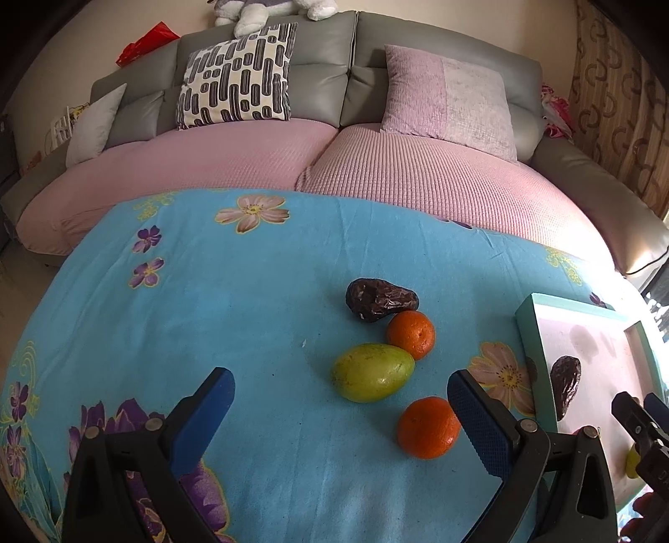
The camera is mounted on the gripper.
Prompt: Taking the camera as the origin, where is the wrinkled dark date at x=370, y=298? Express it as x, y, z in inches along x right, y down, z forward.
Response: (0.9, 0.1, 7.1)

